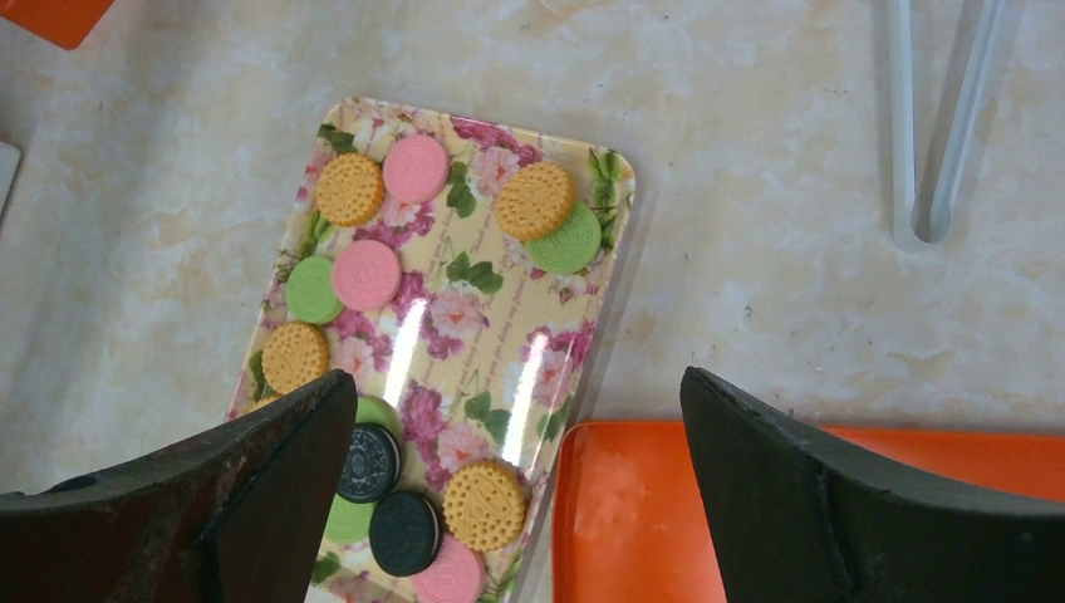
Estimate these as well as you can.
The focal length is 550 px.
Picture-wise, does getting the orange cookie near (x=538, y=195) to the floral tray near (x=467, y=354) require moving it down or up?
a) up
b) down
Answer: b) down
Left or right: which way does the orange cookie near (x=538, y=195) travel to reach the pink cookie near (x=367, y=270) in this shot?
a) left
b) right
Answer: a) left
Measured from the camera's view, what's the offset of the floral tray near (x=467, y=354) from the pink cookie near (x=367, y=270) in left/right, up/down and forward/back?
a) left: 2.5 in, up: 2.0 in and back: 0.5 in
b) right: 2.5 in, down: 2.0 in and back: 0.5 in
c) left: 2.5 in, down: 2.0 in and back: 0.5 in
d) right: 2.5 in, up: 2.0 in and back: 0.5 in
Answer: b) right: 2.5 in, down: 2.0 in and back: 0.5 in
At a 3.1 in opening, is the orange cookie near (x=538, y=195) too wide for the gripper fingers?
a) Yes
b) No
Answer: b) No
